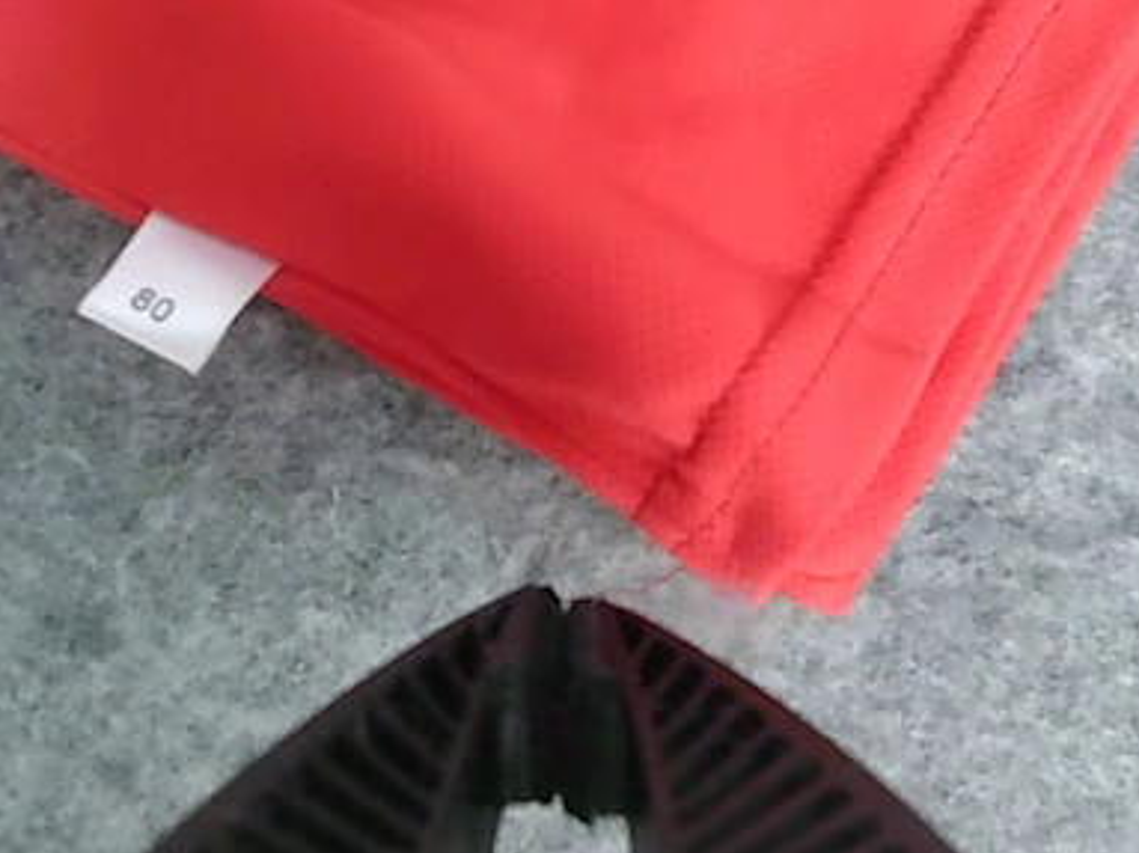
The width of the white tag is 1.6 cm.
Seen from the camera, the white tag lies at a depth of 16.5 cm.
